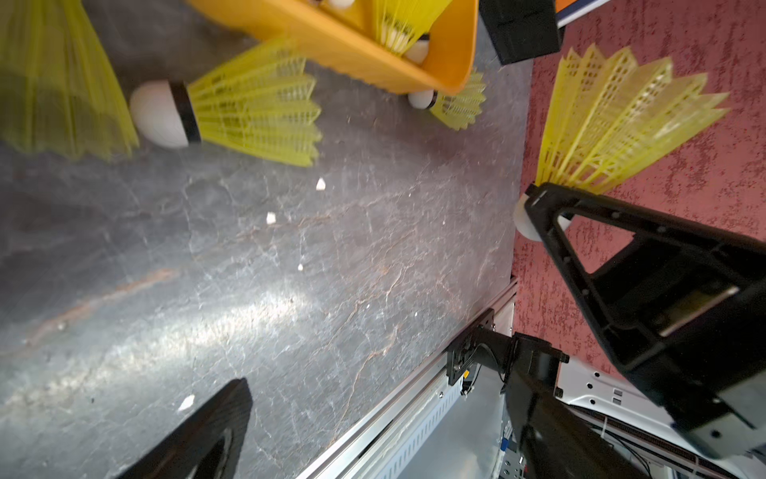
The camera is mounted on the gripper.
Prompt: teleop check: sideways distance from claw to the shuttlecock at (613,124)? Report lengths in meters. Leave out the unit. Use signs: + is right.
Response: 0.098

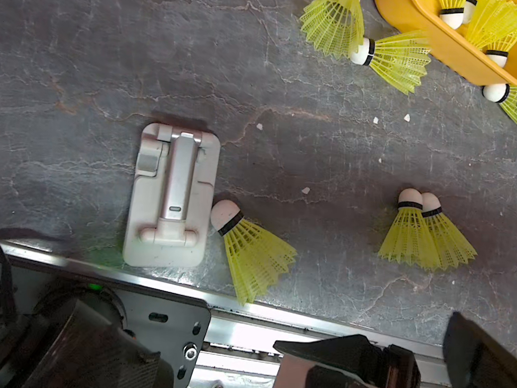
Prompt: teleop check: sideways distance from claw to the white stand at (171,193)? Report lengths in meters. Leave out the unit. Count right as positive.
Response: -0.090

